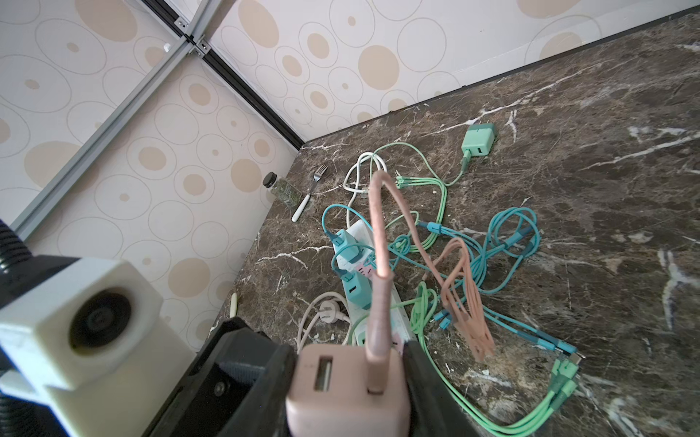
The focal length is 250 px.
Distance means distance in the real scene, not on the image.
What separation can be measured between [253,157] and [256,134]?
0.079 meters

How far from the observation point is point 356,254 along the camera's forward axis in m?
0.415

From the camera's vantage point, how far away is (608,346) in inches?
9.00

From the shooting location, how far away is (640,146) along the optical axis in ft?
0.939

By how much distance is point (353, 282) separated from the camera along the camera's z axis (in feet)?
1.156

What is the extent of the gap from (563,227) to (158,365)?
1.296ft

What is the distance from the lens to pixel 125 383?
0.104 m

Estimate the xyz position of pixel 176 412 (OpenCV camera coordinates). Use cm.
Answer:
(-7.9, 8.4, 11.2)

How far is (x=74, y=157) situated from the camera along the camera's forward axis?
1.731 ft

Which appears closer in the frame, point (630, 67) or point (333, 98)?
point (630, 67)

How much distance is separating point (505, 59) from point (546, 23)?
0.240ft

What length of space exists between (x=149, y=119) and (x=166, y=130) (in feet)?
0.131

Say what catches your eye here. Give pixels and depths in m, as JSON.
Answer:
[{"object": "single pink charger block", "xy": [347, 394], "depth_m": 0.070}]

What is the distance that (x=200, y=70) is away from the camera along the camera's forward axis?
72.5 cm

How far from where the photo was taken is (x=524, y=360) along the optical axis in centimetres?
25.9

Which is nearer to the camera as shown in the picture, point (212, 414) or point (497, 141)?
point (212, 414)

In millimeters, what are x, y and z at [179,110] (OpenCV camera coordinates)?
(-476, -275, 685)

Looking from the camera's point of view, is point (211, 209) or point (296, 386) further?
point (211, 209)
